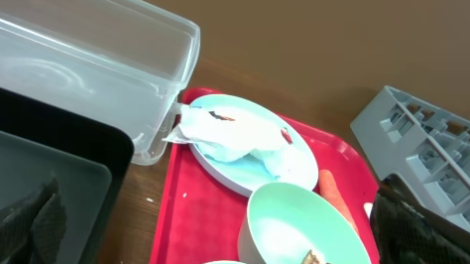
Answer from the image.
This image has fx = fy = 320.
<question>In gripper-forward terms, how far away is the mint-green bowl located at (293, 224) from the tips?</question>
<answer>approx. 6.5 in</answer>
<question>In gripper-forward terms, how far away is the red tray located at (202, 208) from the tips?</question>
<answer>approx. 6.3 in</answer>
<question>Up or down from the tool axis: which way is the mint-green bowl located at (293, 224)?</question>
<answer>down</answer>
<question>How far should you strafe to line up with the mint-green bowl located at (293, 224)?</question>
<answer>3.1 in to the right</answer>
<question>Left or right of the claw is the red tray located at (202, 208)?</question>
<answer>left</answer>
